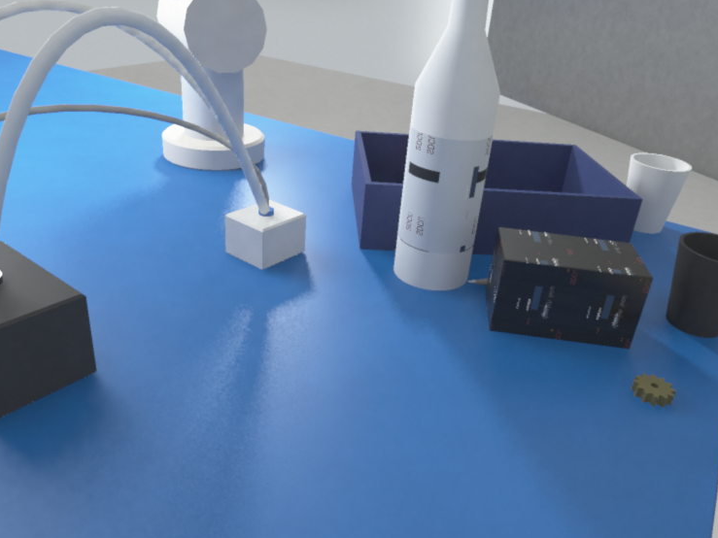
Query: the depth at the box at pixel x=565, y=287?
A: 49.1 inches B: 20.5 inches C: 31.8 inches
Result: B: 20.5 inches
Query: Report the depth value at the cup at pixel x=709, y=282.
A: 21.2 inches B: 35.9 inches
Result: A: 21.2 inches
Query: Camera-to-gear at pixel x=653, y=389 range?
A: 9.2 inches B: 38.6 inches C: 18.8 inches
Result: C: 18.8 inches
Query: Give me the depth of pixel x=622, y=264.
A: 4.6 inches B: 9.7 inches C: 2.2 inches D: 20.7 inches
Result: D: 20.7 inches
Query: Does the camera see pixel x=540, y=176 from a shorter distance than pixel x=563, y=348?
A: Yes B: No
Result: B: No
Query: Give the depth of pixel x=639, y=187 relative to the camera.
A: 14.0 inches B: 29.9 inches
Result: B: 29.9 inches
